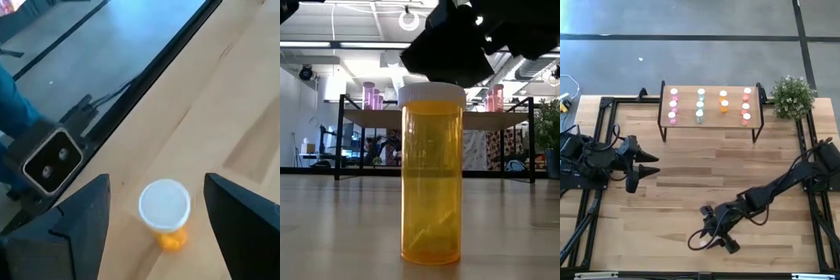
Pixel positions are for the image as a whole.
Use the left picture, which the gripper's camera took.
> Where is the white cap near column 165, row 204 left-right relative to the gripper fingers, and how far?
right by 0.4 centimeters
> From this vantage point, how far off is the white cap near column 165, row 204?
[a] 13.0 centimeters
[b] 18.5 centimeters
[c] 26.5 centimeters
a
